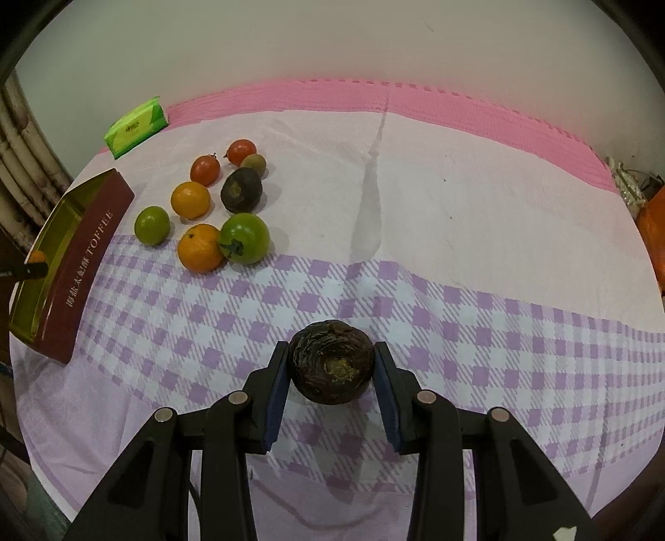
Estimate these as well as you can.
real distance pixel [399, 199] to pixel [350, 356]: 14.6 centimetres
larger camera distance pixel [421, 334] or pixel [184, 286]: pixel [184, 286]
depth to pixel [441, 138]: 25.1 centimetres
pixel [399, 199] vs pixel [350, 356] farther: pixel [399, 199]
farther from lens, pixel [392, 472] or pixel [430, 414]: pixel [392, 472]
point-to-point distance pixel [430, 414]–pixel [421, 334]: 7.6 centimetres
